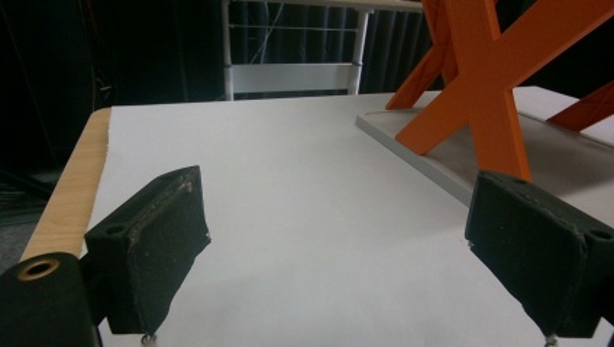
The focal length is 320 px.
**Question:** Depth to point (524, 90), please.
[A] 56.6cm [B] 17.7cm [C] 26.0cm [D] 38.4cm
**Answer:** [A] 56.6cm

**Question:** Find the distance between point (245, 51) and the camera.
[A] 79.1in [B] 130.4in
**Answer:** [A] 79.1in

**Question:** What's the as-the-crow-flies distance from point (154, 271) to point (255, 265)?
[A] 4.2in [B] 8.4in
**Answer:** [A] 4.2in

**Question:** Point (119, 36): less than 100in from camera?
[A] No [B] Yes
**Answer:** [B] Yes

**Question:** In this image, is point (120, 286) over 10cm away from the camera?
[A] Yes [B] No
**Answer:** [B] No

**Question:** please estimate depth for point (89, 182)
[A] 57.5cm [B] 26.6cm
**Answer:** [B] 26.6cm

